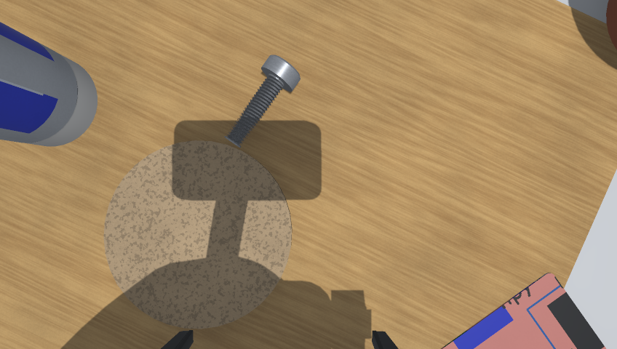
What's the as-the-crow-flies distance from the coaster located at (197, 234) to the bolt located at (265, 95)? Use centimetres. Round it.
8 cm

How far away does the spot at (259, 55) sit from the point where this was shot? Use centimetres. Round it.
17 cm

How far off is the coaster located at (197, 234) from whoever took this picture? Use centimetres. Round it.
16 cm

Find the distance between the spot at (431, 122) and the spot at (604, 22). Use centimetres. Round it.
11 cm

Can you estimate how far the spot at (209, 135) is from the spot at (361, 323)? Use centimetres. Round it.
13 cm

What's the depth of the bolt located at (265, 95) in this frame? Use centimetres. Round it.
16 cm

